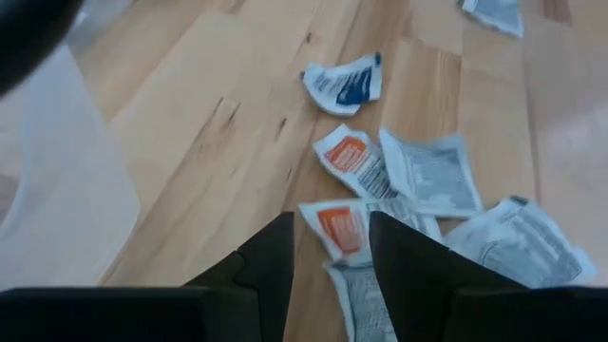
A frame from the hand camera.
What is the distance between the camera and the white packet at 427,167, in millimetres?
about 153 millimetres

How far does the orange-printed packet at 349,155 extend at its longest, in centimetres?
about 4.4 centimetres

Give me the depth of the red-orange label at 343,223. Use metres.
about 0.136 metres

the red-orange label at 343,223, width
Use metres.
about 0.016 metres

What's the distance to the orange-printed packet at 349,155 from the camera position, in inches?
about 6.0 inches

